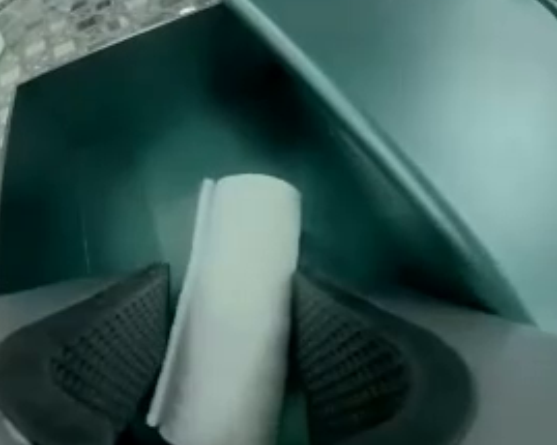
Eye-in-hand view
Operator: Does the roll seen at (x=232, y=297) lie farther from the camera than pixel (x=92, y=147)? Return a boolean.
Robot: false
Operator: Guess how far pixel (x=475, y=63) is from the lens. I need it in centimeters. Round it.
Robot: 8 cm
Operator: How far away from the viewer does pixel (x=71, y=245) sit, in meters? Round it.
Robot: 0.12 m
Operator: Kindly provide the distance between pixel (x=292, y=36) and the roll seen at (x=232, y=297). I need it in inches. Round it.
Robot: 3 in
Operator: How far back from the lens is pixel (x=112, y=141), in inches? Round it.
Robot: 6 in
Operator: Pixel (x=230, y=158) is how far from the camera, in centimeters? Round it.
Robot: 15 cm
